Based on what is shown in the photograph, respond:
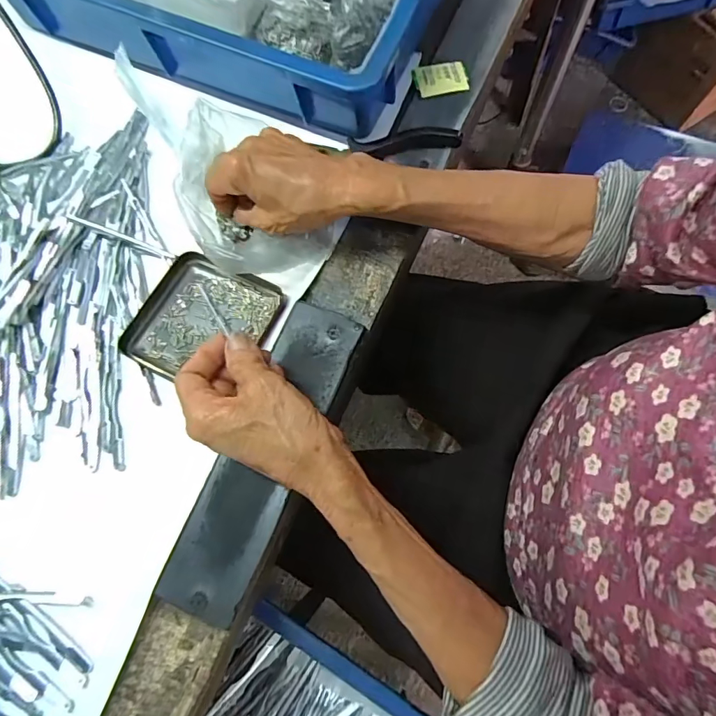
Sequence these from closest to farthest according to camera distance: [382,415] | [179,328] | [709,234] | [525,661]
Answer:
[525,661] < [709,234] < [179,328] < [382,415]

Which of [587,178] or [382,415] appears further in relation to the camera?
[382,415]

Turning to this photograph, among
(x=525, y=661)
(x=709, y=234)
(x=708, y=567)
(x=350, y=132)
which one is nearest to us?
(x=708, y=567)

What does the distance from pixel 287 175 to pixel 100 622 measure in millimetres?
309

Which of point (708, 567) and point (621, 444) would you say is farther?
point (621, 444)

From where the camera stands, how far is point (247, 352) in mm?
269

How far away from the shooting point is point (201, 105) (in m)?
0.330

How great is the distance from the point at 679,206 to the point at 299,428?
0.243 metres

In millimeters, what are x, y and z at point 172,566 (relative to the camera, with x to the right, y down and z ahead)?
(-115, 130, 279)

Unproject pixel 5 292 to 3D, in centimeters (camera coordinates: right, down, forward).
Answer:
(-27.1, -5.0, 34.5)

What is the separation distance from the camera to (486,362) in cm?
45.7

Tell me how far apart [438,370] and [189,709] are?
1.093 ft

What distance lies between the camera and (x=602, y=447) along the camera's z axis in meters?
0.265

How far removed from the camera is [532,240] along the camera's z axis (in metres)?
0.320

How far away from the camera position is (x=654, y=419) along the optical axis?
0.807 ft

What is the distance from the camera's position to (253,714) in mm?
382

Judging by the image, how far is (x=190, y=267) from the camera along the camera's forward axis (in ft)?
1.184

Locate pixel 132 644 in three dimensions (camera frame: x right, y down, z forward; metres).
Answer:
(-0.139, 0.177, 0.278)

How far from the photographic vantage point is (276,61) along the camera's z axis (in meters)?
0.335

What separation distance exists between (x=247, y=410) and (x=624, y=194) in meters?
0.272

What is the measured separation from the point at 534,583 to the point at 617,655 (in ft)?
0.246

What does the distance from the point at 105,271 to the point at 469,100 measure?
0.339m

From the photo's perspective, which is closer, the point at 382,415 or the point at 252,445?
the point at 252,445
